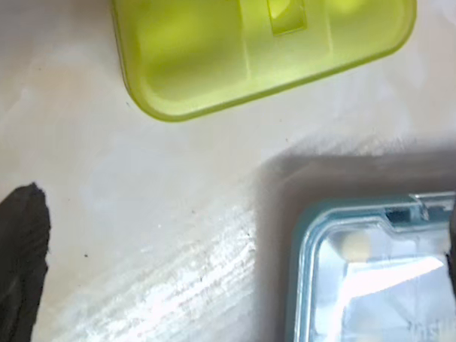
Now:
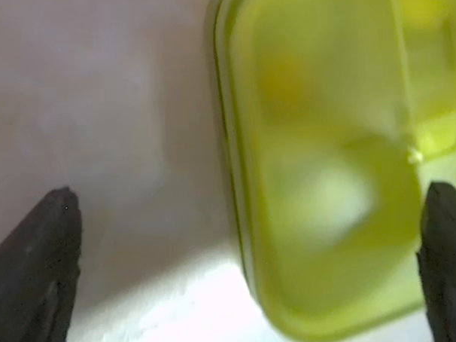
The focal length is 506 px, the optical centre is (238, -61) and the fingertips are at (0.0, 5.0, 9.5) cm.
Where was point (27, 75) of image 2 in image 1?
out of view
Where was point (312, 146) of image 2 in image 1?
out of view
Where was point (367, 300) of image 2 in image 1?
[210, 93]
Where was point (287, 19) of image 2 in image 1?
out of view
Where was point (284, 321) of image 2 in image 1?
[151, 106]
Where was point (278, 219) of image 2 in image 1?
[146, 40]
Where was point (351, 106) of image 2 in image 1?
out of view
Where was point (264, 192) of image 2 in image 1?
[134, 19]
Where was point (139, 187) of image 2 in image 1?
[54, 29]
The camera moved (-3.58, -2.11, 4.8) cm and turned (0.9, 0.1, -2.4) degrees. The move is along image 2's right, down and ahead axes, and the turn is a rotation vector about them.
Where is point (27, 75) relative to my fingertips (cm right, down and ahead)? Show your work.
In image 1: out of view, so can't triangulate
Depth by eye ≈ 9.7 cm
Right of the camera ≈ -4.0 cm
Down from the camera ≈ 2.4 cm
From the fingertips = (right, down, depth) - fingertips = (-4.0, 2.4, 9.7) - (0.0, 5.0, 9.5) = (-4.0, -2.6, 0.2) cm
Between the fingers? no
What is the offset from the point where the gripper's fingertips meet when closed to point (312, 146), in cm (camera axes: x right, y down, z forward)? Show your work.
In image 1: out of view, so can't triangulate
Depth by eye ≈ 9.6 cm
Right of the camera ≈ 1.4 cm
Down from the camera ≈ 3.7 cm
From the fingertips = (right, down, depth) - fingertips = (1.4, 3.7, 9.6) - (0.0, 5.0, 9.5) = (1.4, -1.3, 0.1) cm
Between the fingers? maybe
